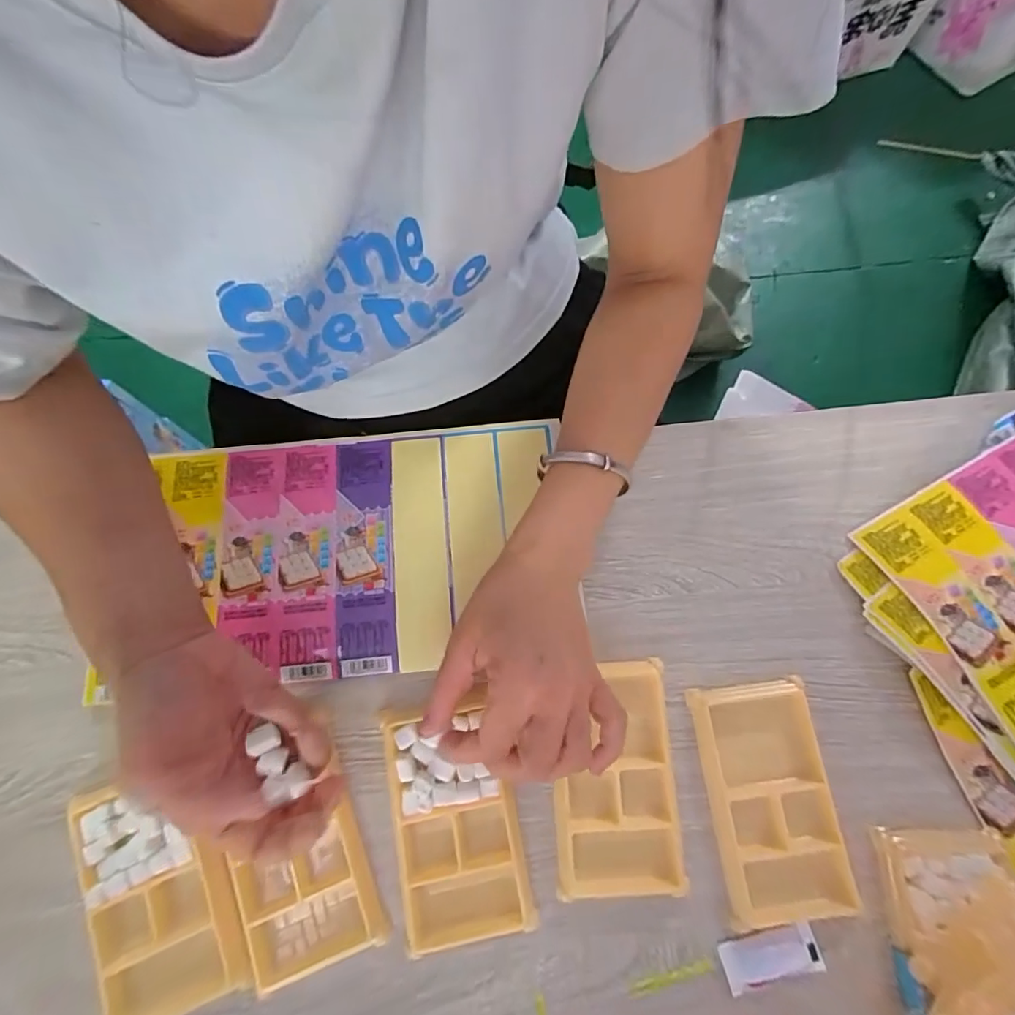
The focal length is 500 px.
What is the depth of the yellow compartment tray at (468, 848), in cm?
31.5
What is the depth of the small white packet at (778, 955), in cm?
29.7
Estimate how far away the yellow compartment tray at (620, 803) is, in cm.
32.3
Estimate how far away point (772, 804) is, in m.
0.32
